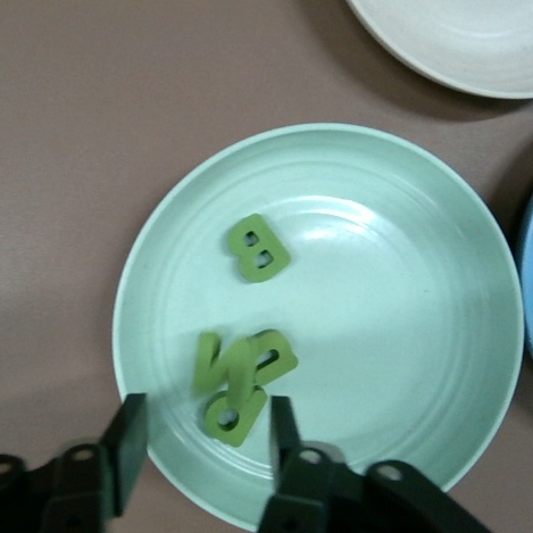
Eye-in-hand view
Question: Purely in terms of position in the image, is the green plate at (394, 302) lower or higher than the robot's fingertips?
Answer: higher

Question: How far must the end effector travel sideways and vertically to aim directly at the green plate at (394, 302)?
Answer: 9.5cm right / 3.6cm up

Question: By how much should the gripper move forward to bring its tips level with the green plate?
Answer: 7.2cm

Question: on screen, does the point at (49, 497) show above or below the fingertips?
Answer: below

